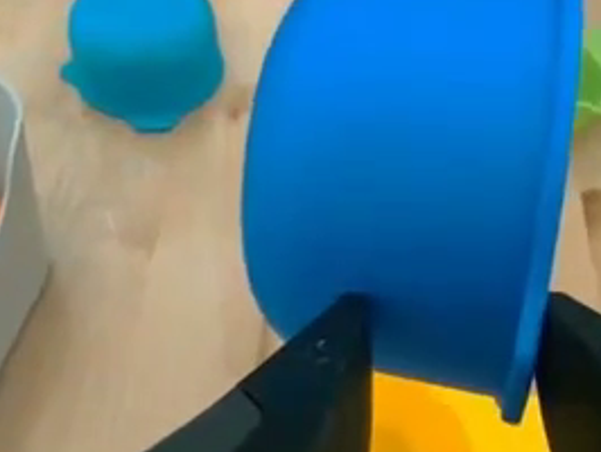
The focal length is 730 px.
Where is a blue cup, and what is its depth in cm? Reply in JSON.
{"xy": [412, 118], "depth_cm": 10.3}
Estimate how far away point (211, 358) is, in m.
0.27
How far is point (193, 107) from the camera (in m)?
0.34
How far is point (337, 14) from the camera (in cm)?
11.2
